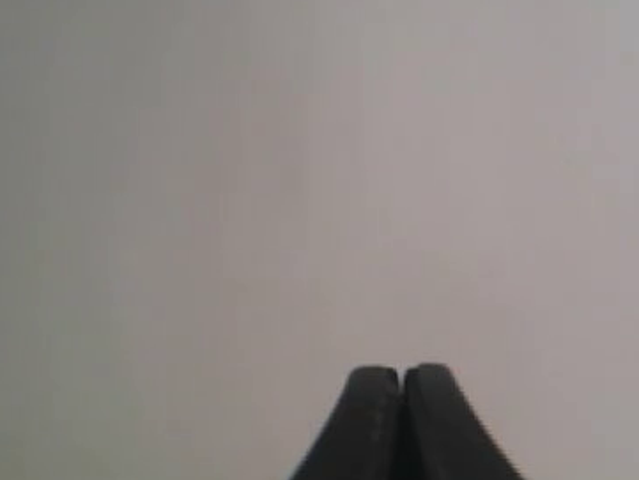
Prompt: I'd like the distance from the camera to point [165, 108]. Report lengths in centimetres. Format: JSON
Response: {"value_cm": 88.4}

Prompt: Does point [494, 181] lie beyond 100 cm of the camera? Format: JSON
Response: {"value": false}

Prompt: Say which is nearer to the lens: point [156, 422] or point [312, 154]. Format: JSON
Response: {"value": "point [312, 154]"}

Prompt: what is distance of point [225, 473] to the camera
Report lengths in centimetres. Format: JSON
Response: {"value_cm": 94.2}

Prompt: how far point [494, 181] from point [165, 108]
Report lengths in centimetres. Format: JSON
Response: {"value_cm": 34.0}

